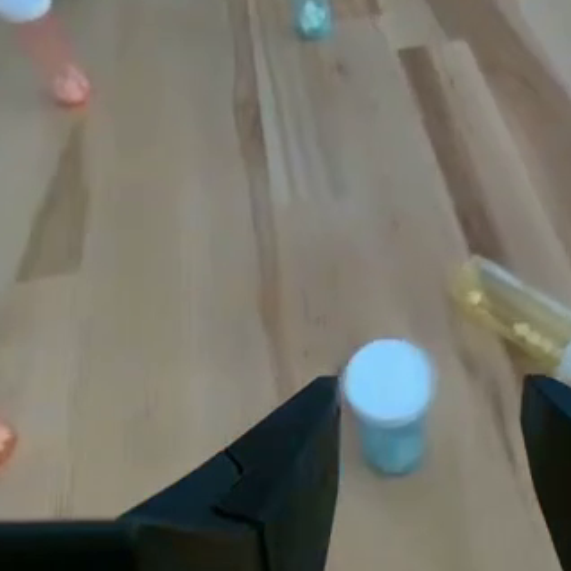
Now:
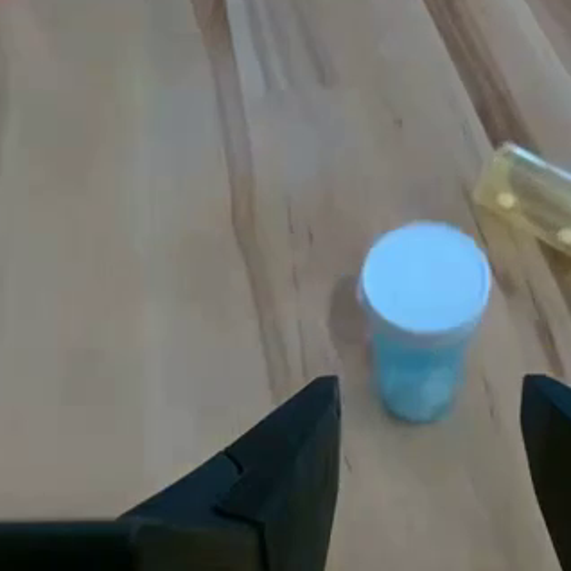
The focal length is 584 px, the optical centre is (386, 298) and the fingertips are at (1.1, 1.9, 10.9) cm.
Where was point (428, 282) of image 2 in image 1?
[391, 384]
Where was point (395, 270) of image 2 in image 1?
[370, 374]
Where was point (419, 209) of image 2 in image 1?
[407, 305]
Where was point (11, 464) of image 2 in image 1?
[92, 496]
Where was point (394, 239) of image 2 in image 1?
[369, 350]
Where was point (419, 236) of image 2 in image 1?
[387, 350]
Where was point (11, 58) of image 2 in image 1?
[93, 167]
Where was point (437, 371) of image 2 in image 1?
[407, 439]
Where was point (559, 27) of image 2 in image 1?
[531, 145]
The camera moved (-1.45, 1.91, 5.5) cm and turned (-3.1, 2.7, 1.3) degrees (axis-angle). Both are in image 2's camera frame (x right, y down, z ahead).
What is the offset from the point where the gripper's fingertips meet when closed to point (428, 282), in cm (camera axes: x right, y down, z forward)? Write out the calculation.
Same point in image 1: (391, 384)
Lens distortion: small
Without the rotation = (391, 384) rotated by (3.1, -2.7, -1.3) degrees = (365, 352)
Disparity in y = 352 - 282 = 70 px
Pixels from centre = 352 - 298 = 54 px
Depth = (focal length × move down - pixels from centre × move ahead) / disparity = (584 × 1.91 - 54 × 5.5) / 70 = (1115.44 - 297) / 70 = 818.44 / 70 = 11.7 cm
Right of the camera = (x - centre x) × depth / focal length = (428 - 386) × 11.7 / 584 = 0.8 cm
Down from the camera = (y - centre y) × depth / focal length = (282 - 298) × 11.7 / 584 = -0.3 cm
From the fingertips = (right, down, depth) - fingertips = (0.8, -0.3, 11.7) - (1.1, 1.9, 10.9) = (-0.3, -2.2, 0.8) cm
Between the fingers? no
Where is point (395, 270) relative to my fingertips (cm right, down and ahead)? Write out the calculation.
Same point in image 1: (370, 374)
Lens distortion: small
Without the rotation = (370, 374) rotated by (3.1, -2.7, -1.3) degrees = (344, 343)
Disparity in y = 343 - 270 = 73 px
Pixels from centre = 343 - 298 = 45 px
Depth = (focal length × move down - pixels from centre × move ahead) / disparity = (584 × 1.91 - 45 × 5.5) / 73 = (1115.44 - 247.5) / 73 = 867.94 / 73 = 11.9 cm
Right of the camera = (x - centre x) × depth / focal length = (395 - 386) × 11.9 / 584 = 0.2 cm
Down from the camera = (y - centre y) × depth / focal length = (270 - 298) × 11.9 / 584 = -0.6 cm
From the fingertips = (right, down, depth) - fingertips = (0.2, -0.6, 11.9) - (1.1, 1.9, 10.9) = (-0.9, -2.5, 1.0) cm
Between the fingers? no
